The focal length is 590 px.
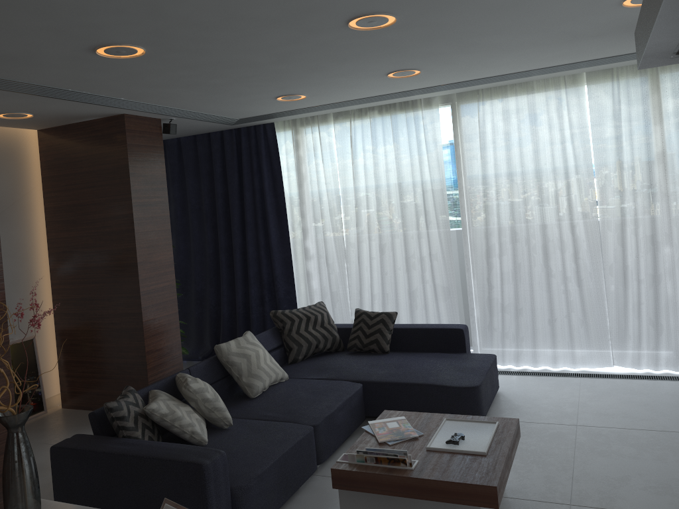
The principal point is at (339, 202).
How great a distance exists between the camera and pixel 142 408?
3.32 m

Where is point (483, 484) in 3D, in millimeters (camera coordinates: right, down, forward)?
(634, 1243, 2576)

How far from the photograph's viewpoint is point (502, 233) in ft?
17.5

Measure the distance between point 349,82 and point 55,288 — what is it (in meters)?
3.27

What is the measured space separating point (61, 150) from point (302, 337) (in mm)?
2715

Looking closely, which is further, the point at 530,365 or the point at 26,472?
the point at 26,472

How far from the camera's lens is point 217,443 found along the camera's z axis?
132 inches

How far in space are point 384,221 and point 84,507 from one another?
14.0 feet

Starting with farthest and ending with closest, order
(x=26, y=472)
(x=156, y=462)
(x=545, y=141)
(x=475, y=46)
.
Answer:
(x=26, y=472), (x=545, y=141), (x=475, y=46), (x=156, y=462)

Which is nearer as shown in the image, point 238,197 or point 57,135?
point 57,135

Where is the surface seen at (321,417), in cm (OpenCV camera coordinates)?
(-11, 136, 370)

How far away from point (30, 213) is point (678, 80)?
568 cm

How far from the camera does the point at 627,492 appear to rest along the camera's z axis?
9.98 feet

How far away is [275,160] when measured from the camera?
623 cm

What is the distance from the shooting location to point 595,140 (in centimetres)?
500

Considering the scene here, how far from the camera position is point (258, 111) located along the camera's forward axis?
5444 mm

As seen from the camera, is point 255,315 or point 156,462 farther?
point 255,315

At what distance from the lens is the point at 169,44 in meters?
3.10

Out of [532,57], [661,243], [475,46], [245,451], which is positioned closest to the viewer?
[245,451]

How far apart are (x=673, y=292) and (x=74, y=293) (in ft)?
16.8

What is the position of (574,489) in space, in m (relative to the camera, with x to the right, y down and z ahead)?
(1.25, 1.53, 3.12)

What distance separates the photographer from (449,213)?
5676 millimetres

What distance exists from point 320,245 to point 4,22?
3.99 meters
